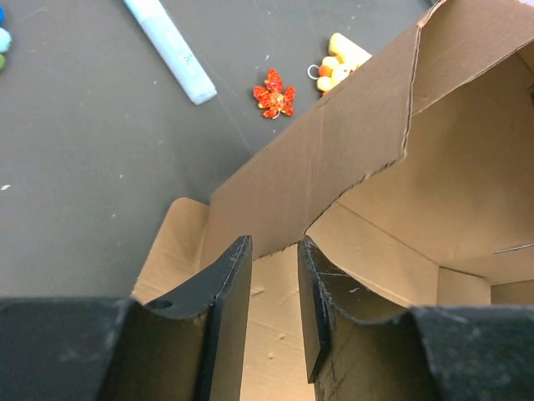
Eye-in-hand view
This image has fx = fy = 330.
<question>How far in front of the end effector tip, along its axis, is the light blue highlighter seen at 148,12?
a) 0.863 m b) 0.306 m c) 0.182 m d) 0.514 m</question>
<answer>c</answer>
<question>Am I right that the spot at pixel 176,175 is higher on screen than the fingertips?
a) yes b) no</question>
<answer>a</answer>
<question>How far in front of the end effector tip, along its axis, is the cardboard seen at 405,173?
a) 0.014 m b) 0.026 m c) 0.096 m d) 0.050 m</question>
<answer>c</answer>
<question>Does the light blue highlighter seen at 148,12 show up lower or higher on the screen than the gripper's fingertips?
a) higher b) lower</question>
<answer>a</answer>
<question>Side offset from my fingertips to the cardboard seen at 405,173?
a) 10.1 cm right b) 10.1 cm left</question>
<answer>a</answer>
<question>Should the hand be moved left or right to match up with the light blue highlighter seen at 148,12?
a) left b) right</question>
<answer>a</answer>
